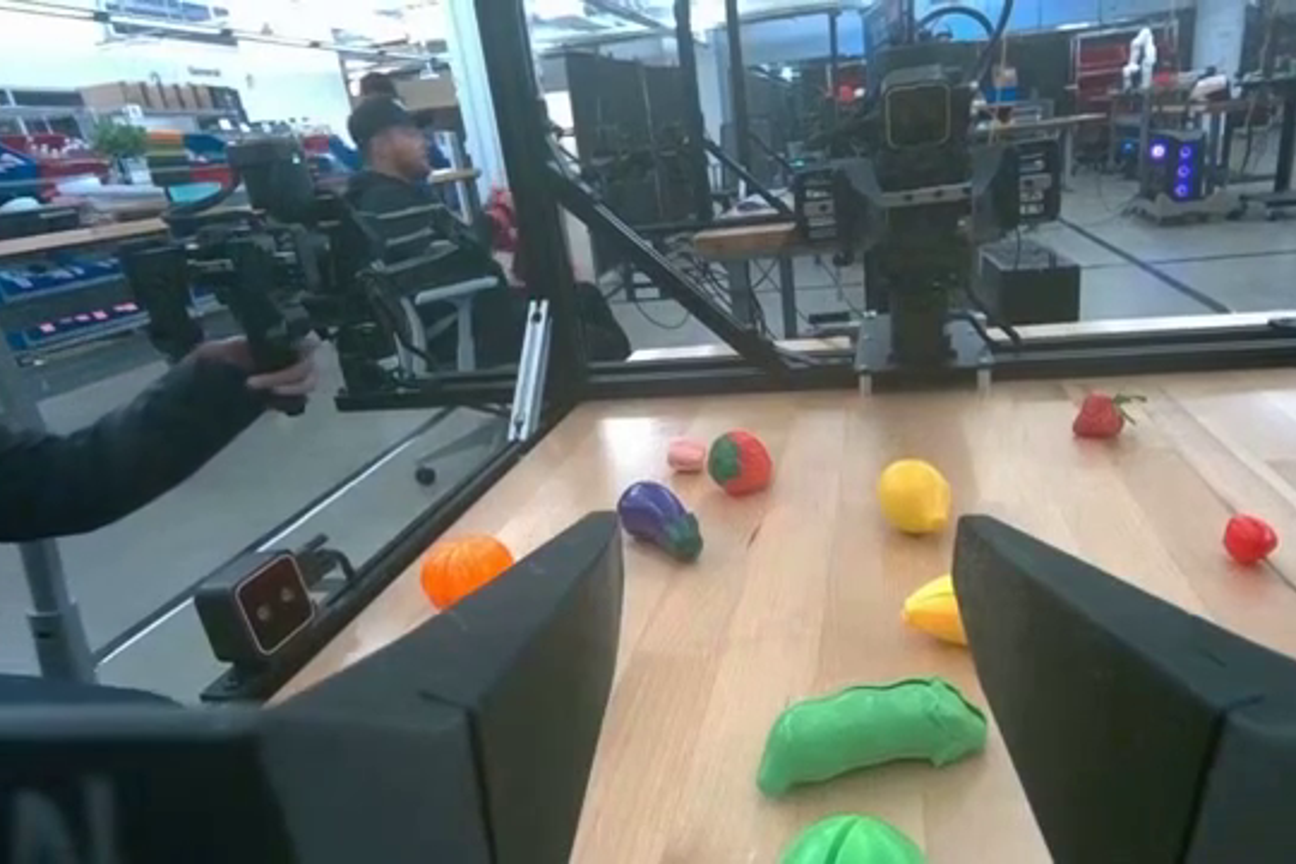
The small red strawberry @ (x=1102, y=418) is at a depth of 58 cm.
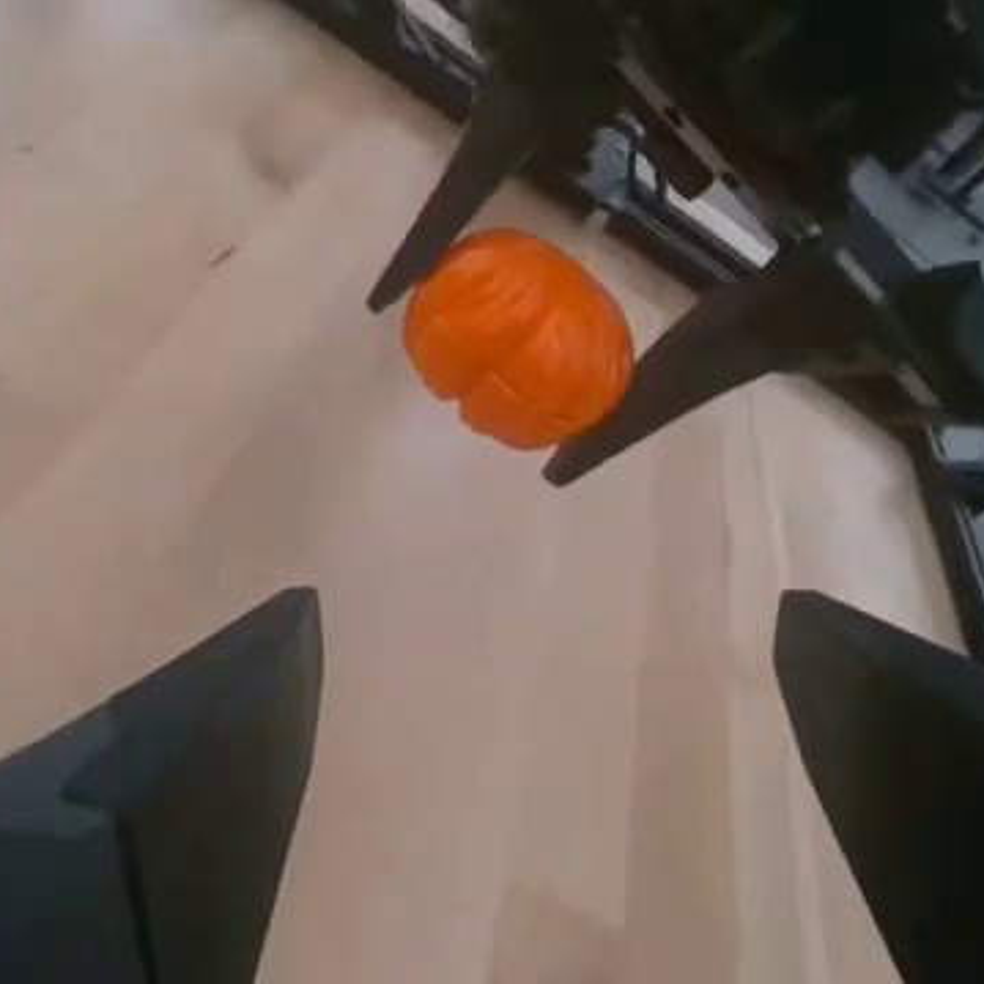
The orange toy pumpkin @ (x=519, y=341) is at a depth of 19 cm.
